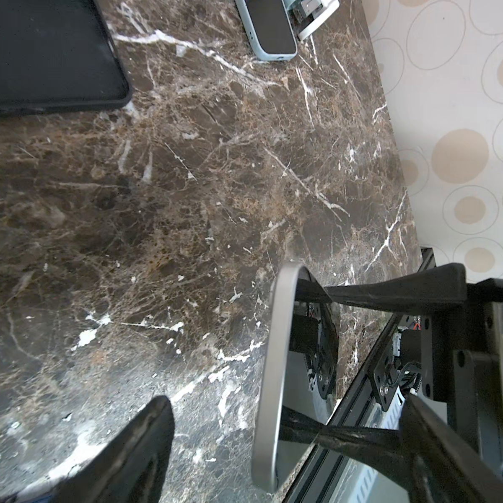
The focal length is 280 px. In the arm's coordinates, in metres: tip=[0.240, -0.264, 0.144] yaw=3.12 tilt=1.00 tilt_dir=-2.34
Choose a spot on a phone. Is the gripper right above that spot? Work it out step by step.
Phone: pixel (265, 18)
Where the gripper would land: (133, 365)
Offset right in the image ≈ 0.097 m
Offset up in the image ≈ 0.325 m
Image right, in the arm's axes = (cos(yaw), sin(yaw)) = (cos(3.12), sin(3.12)) = (-1.000, 0.022)
Image up, in the arm's axes = (-sin(yaw), cos(yaw)) = (-0.022, -1.000)
Move = offset right × image right + offset up × image up = 0.097 × (-1.000, 0.022) + 0.325 × (-0.022, -1.000) = (-0.104, -0.323) m
New position = tip + move = (0.240, -0.264) + (-0.104, -0.323) = (0.136, -0.587) m
Length of the move = √((-0.104)² + (-0.323)²) = 0.339 m
Lined up (within 0.02 m)? 0.339 ≥ 0.02, so no
